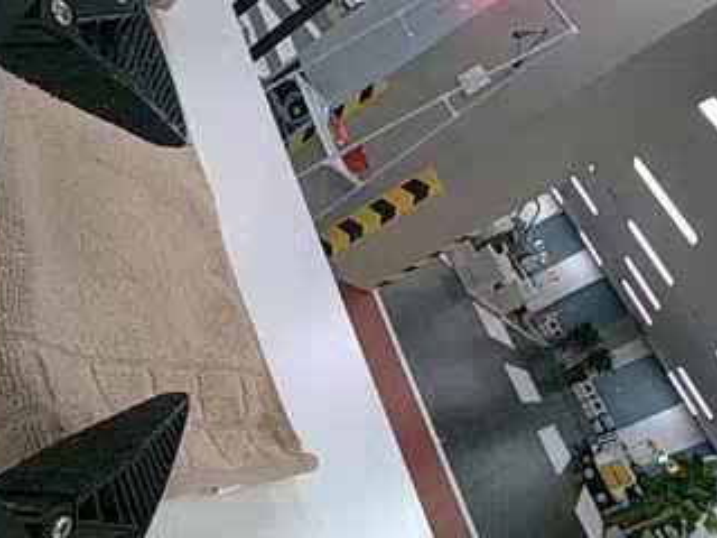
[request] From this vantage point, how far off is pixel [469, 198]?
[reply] 99.2 in
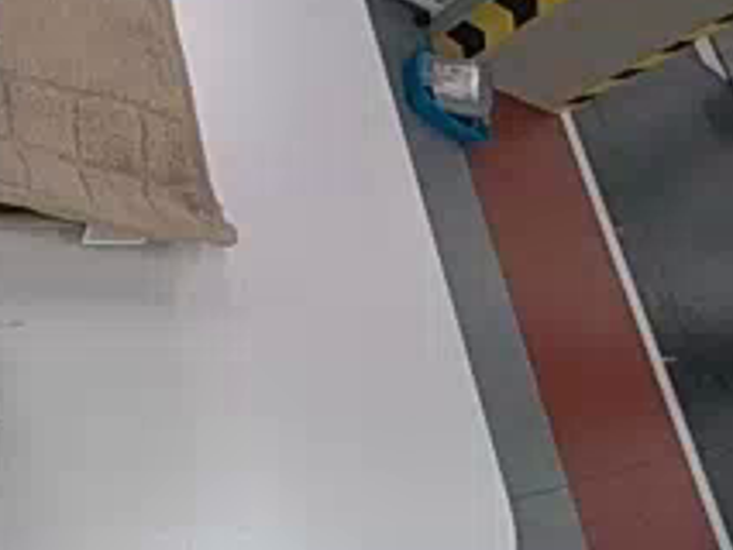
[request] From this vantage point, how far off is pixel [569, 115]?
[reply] 124.6 in
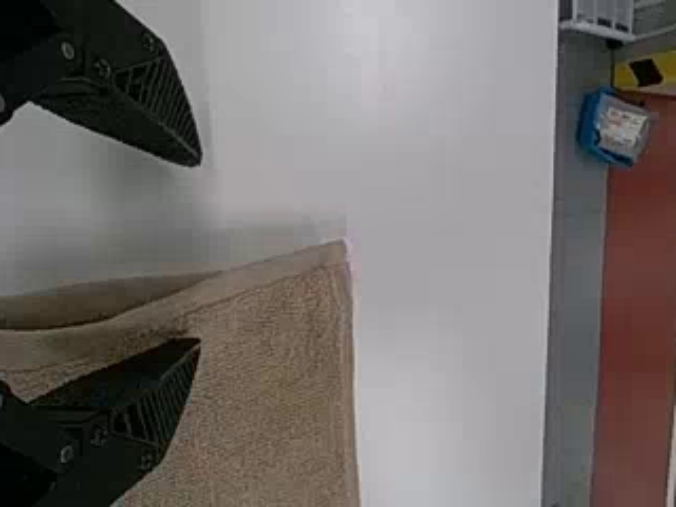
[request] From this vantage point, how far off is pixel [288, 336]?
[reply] 9.2 in
